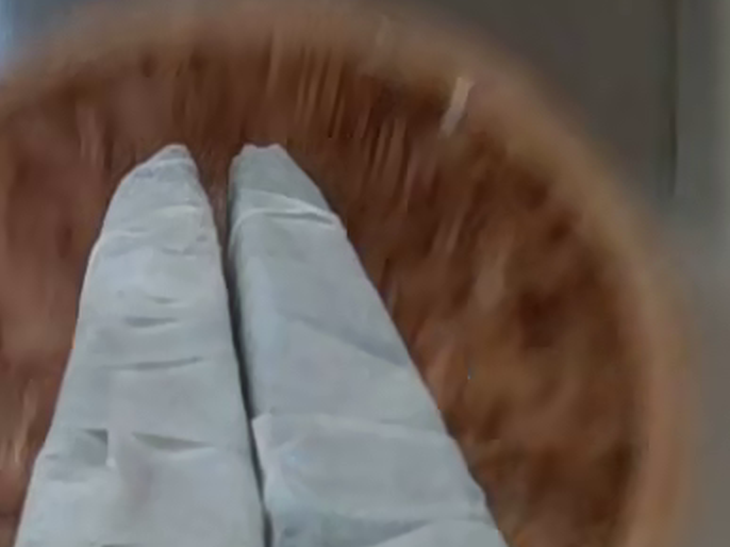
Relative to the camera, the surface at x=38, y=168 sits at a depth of 39.1 cm.
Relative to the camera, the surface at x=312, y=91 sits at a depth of 39.6 cm.
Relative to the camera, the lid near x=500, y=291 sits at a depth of 37.9 cm.
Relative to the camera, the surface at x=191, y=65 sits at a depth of 39.7 cm.
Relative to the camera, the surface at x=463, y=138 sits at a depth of 38.3 cm.
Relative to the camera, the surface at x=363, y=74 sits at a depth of 39.2 cm.
